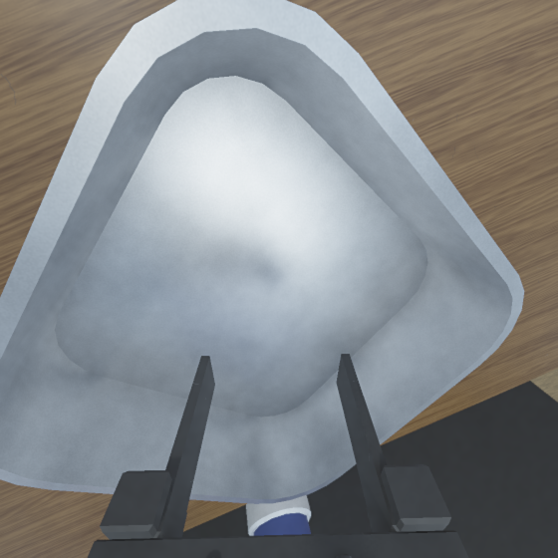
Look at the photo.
Along the gripper's axis, how far is pixel [367, 294] ahead of the jaws? I need it in millimetres. No need to be exact. -> 78
My fingers vs the bin seen at [238, 264]: how far apart, left to right? I need it in millimetres. No need to be exact. Count right as positive. -> -24
Which way, and how far, should the hand shift sideways to be centered on pixel [533, 265]? I need it in millimetres. No need to be exact. Use signs: + is right. -> +238
Estimate the left/right move needed to align the gripper with pixel [496, 327]. I need it in millimetres. No need to be exact. Count right as positive. -> +135
Is pixel [367, 294] within 34 millimeters of the gripper's line of approach? -> nope
